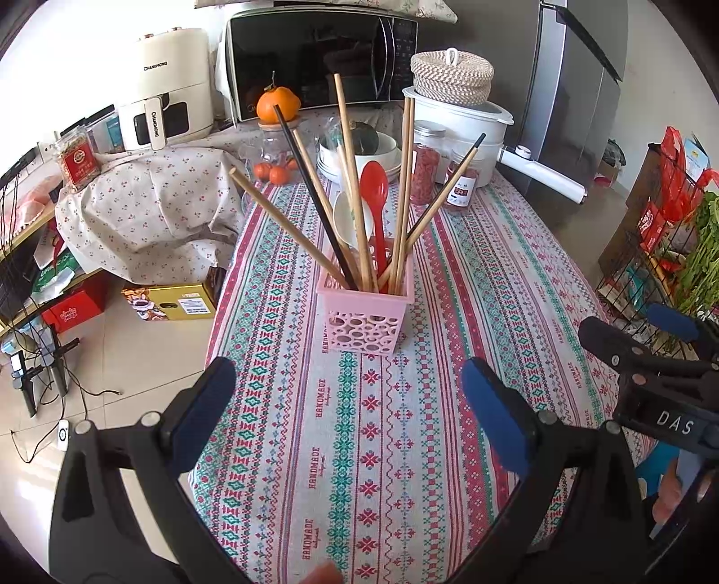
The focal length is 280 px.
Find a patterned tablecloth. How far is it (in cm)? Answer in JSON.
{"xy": [472, 279], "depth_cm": 36.1}
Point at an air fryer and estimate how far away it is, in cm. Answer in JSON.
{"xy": [169, 90], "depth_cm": 38.0}
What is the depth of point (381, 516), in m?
0.171
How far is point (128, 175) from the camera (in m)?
0.430
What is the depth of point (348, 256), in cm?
25.8
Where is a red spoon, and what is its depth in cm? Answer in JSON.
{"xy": [376, 198], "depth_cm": 24.4}
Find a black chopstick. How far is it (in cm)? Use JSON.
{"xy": [312, 192], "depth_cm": 20.9}
